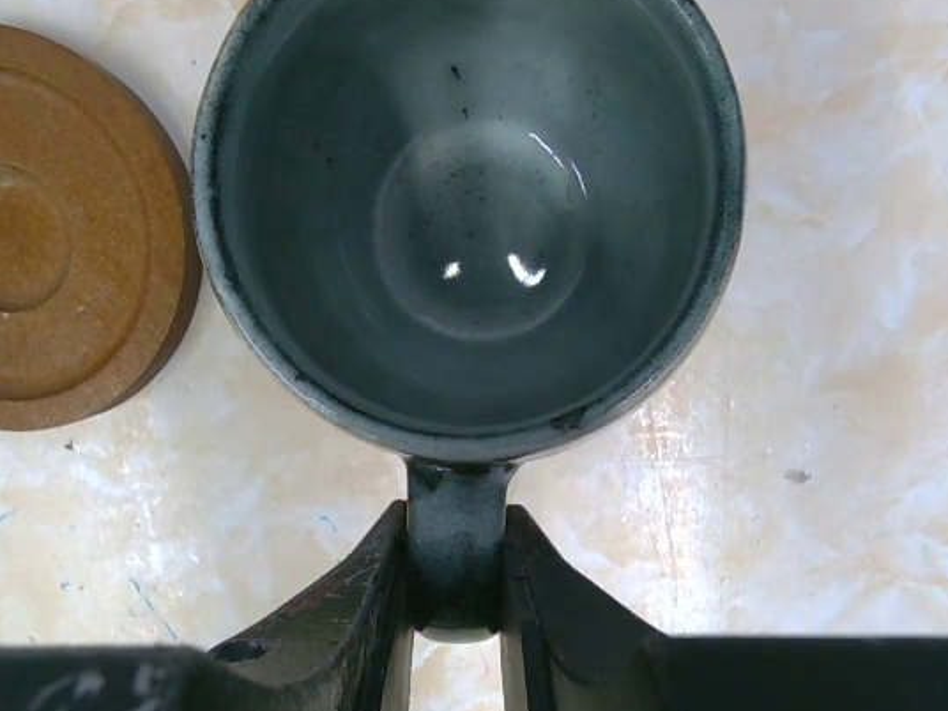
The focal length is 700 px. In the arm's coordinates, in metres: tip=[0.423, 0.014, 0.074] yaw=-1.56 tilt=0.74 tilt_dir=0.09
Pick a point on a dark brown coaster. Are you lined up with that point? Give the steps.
Dark brown coaster: pixel (57, 266)
Where the gripper would land if it went straight down: (461, 511)
Error right in the image: about -0.119 m
Error up in the image: about 0.055 m
Image right, in the arm's axes = (cos(yaw), sin(yaw)) = (cos(-1.56), sin(-1.56)) = (0.011, -1.000)
Image up, in the arm's axes = (-sin(yaw), cos(yaw)) = (1.000, 0.011)
Move = error right * image right + error up * image up = -0.119 * (0.011, -1.000) + 0.055 * (1.000, 0.011) = (0.054, 0.120) m
Goal = tip + move = (0.423, 0.014) + (0.054, 0.120) = (0.477, 0.134) m
Length of the move = sqrt(0.054^2 + 0.120^2) = 0.132 m
Lined up (within 0.02 m)? 0.132 >= 0.02, so no
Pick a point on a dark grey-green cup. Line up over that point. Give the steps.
Dark grey-green cup: pixel (469, 191)
Where the gripper would land if it went straight down: (461, 511)
Error right in the image: about 0.002 m
Error up in the image: about 0.065 m
Image right, in the arm's axes = (cos(yaw), sin(yaw)) = (cos(-1.56), sin(-1.56)) = (0.011, -1.000)
Image up, in the arm's axes = (-sin(yaw), cos(yaw)) = (1.000, 0.011)
Move = error right * image right + error up * image up = 0.002 * (0.011, -1.000) + 0.065 * (1.000, 0.011) = (0.065, -0.001) m
Goal = tip + move = (0.423, 0.014) + (0.065, -0.001) = (0.488, 0.013) m
Length of the move = sqrt(0.065^2 + (-0.001)^2) = 0.065 m
Already lined up (within 0.02 m)? 0.065 >= 0.02, so no
